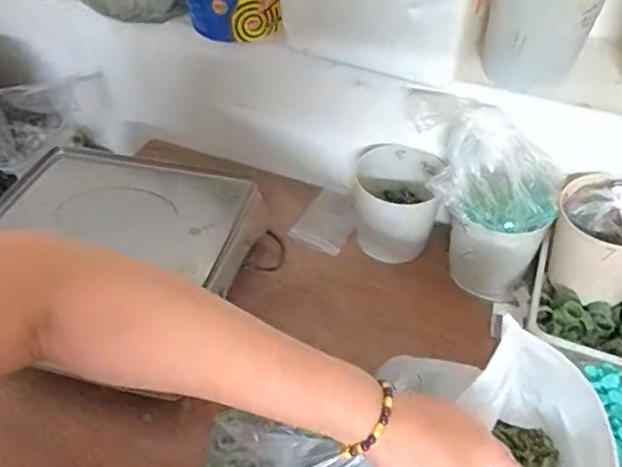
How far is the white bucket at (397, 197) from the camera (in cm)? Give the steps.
Edge pixels: (397, 144), (397, 264)
Real size ≈ 15.9 cm
Size in pixels = 264 − 144 = 120 px
Focal length ≈ 530 px
Distance = focal length × real size / size in pixels = 530 × 15.9 / 120 = 70.2 cm
